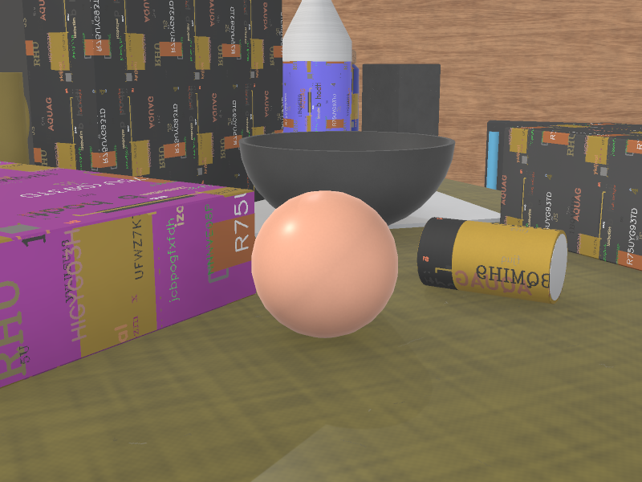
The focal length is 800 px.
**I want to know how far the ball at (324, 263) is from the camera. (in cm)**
Roughly 28.1 centimeters.

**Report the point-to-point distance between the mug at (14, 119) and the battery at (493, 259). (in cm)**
Roughly 51.3 centimeters.

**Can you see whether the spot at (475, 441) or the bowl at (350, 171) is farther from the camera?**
The bowl at (350, 171).

